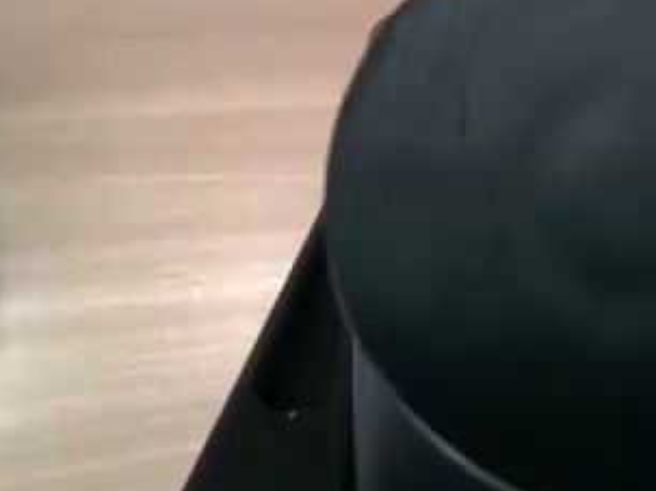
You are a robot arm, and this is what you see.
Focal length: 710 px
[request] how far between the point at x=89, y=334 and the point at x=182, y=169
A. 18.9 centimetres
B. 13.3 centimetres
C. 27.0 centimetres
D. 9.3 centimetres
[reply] B.
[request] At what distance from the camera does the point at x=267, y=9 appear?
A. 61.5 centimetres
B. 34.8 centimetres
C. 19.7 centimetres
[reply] A.
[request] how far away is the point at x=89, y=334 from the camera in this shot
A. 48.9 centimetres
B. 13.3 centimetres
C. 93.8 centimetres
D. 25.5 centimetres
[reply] A.
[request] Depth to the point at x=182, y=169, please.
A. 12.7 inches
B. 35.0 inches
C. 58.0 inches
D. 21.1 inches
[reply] D.
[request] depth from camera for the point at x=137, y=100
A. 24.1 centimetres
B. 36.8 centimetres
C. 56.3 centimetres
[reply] C.
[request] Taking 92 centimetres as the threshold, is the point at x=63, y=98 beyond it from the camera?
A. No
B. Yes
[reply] A.
